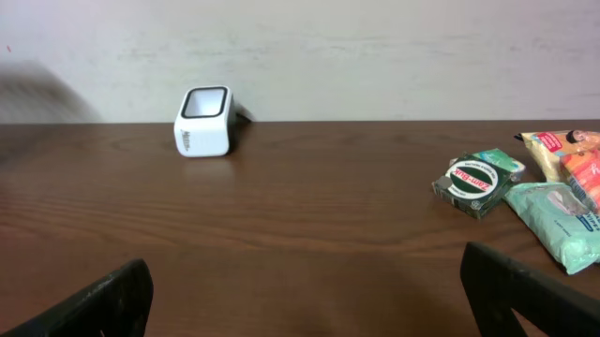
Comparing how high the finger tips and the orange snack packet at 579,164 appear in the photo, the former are lower.
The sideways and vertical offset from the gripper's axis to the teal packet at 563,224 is 25.4cm right and 9.8cm down.
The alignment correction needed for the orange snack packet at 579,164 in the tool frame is 31.2cm right and 6.5cm down.
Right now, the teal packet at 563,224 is 32.1cm from the gripper tips.
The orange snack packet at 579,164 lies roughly 39.7cm from the fingertips.
